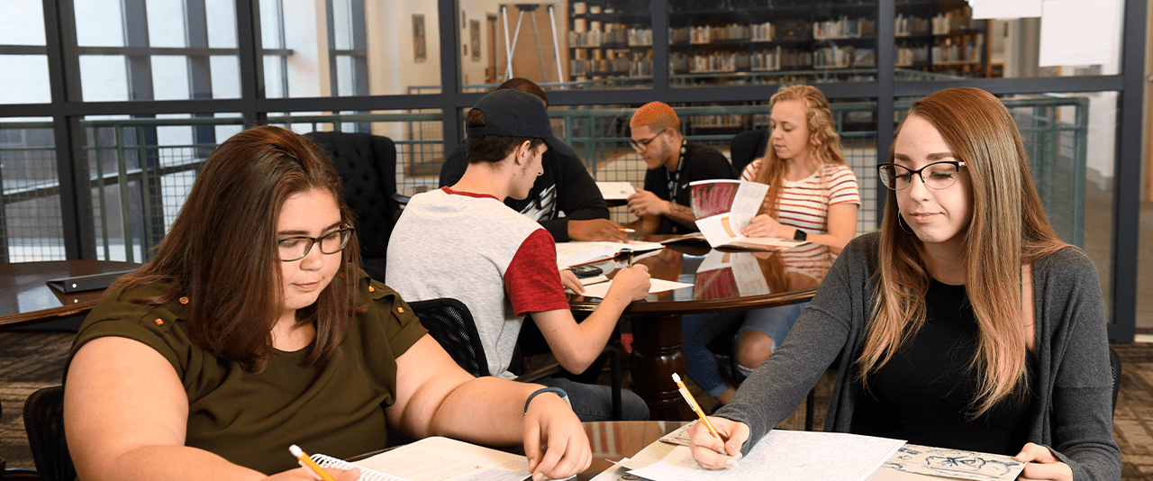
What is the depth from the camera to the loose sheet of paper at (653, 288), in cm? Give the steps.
Edge pixels: (582, 295), (690, 283)
True span parallel to the image plane ≈ 27.9 cm
Apparent span = √((690 − 582)² + (295 − 283)²) = 109 px
Focal length ≈ 860 px
Distance from the camera = focal length × true span / apparent span = 860 × 27.9 / 109 = 220.1 cm
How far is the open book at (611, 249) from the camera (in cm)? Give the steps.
Edge pixels: (555, 256), (662, 246)
True span parallel to the image plane ≈ 32.5 cm
Apparent span = √((662 − 555)² + (256 − 246)²) = 107 px
Distance from the camera = focal length × true span / apparent span = 860 × 32.5 / 107 = 261.2 cm
